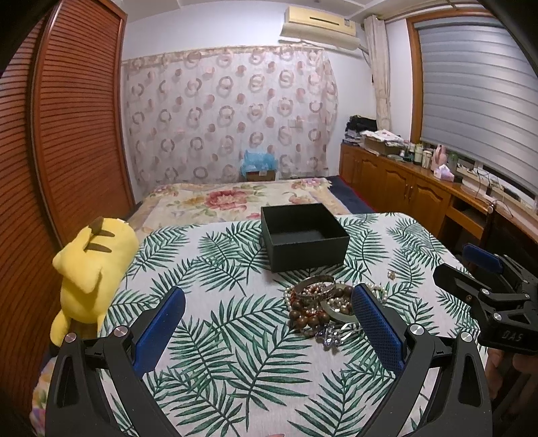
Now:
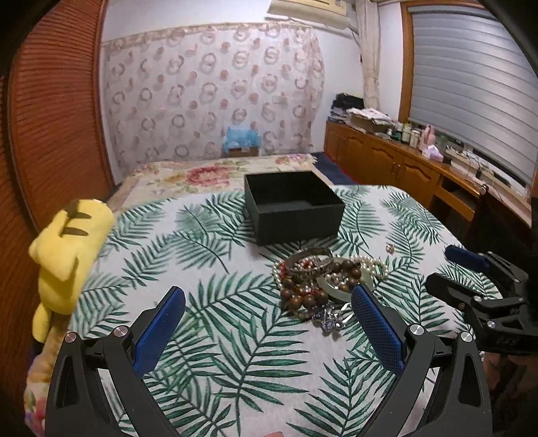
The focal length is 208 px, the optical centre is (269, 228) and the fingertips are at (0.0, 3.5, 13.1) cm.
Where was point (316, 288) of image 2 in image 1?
[320, 310]
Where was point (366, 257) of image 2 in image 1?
[367, 284]
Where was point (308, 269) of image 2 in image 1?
[313, 294]
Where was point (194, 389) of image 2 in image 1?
[212, 390]
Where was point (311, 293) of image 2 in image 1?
[315, 314]
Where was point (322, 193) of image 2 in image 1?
[331, 224]
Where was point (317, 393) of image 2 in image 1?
[315, 398]
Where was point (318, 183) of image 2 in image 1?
[327, 214]
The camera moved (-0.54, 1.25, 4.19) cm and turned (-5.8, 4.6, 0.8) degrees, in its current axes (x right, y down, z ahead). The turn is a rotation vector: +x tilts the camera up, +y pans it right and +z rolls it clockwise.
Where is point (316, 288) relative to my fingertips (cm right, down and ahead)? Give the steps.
Match in image 1: (320, 310)
Lens distortion: too large to triangulate
Depth: about 20.8 cm
Right of the camera: about 5.0 cm
Down from the camera: about 6.3 cm
Offset = (right, down, depth) - fingertips = (5.0, 6.3, 20.8) - (0.0, 3.5, 13.1) = (5.0, 2.8, 7.7) cm
Would the fingertips close on that exact spot? no
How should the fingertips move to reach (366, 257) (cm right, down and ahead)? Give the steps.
Match in image 1: (367, 284)
Lens distortion: too large to triangulate
Depth: about 26.4 cm
Right of the camera: about 13.6 cm
Down from the camera: about 4.0 cm
Offset = (right, down, depth) - fingertips = (13.6, 4.0, 26.4) - (0.0, 3.5, 13.1) = (13.6, 0.5, 13.3) cm
Would the fingertips close on that exact spot? no
